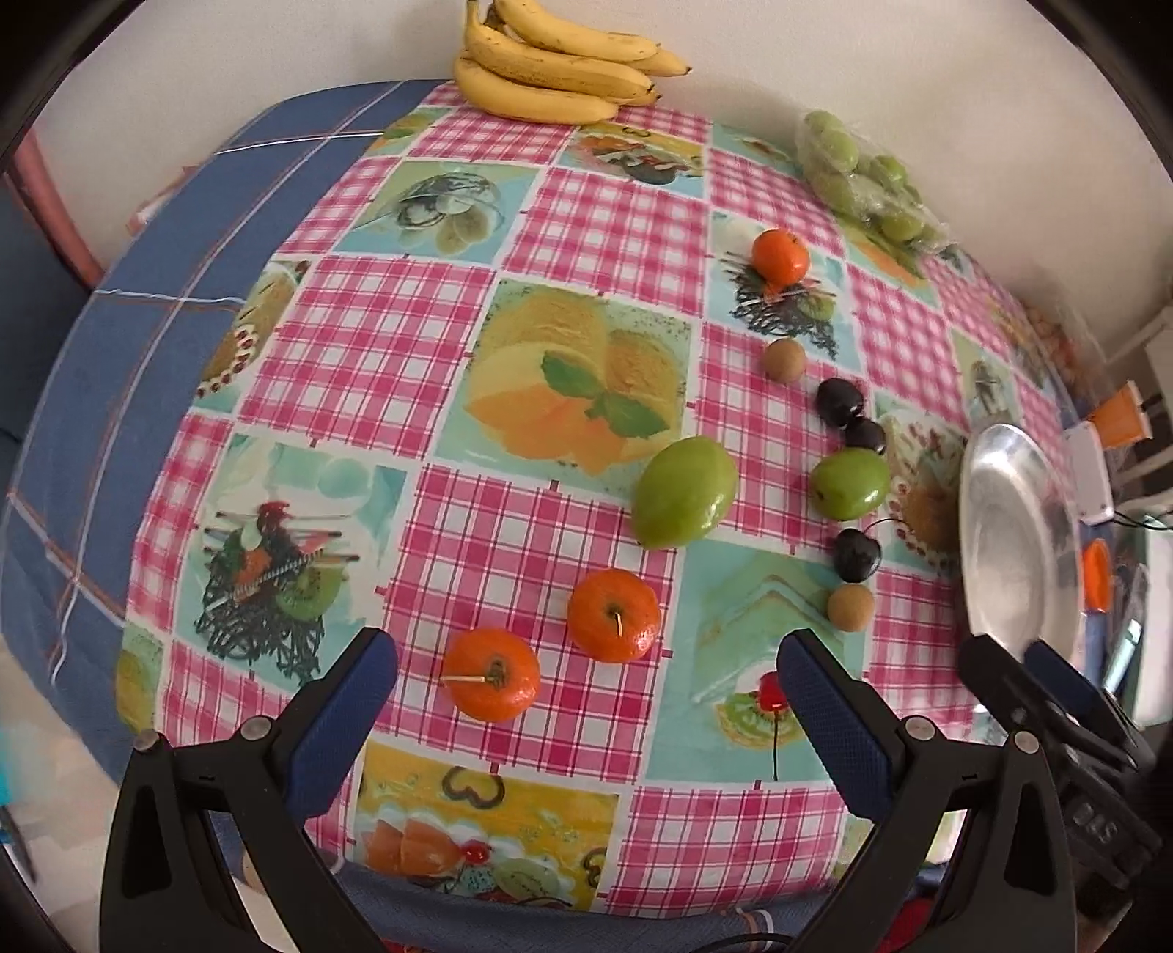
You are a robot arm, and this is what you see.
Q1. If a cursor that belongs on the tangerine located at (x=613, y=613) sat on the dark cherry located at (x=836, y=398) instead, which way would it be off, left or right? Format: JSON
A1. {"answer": "right"}

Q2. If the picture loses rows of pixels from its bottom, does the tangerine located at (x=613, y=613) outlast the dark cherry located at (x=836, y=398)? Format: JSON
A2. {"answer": "no"}

